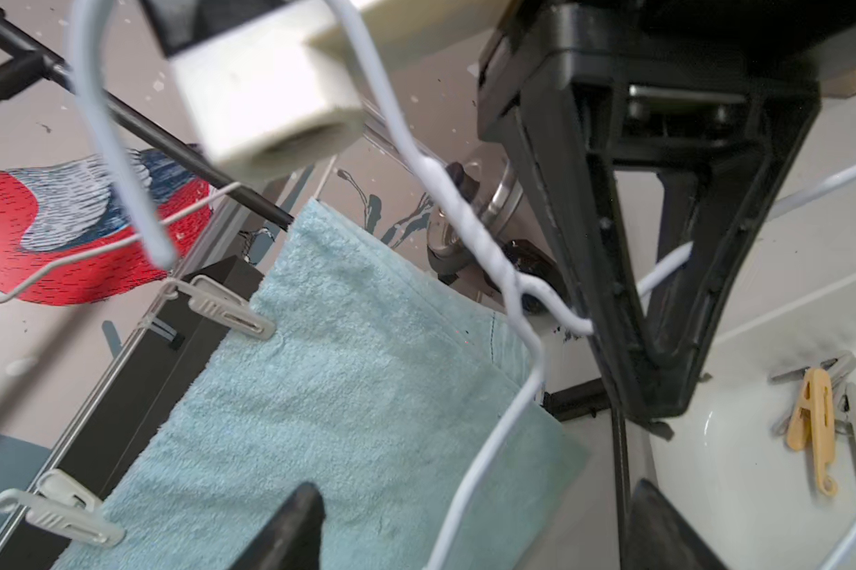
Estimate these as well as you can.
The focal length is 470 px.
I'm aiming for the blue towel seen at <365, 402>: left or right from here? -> Left
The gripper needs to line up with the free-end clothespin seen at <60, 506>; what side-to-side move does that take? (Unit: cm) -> 23.9 centimeters left
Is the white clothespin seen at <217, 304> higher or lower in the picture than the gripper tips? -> Higher
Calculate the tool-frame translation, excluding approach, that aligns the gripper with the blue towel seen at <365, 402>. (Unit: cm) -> 8.1 centimeters left, 18.3 centimeters down
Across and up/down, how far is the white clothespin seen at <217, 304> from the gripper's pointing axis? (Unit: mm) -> 159 millimeters left, 82 millimeters down
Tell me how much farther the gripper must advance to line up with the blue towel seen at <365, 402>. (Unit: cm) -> Around 20.3 centimeters
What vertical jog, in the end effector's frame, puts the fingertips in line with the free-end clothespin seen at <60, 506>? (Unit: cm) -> 16.8 centimeters down
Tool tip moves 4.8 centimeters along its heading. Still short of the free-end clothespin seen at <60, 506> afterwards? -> Yes
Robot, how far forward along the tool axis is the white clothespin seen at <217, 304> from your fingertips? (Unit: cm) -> Around 18.2 centimeters
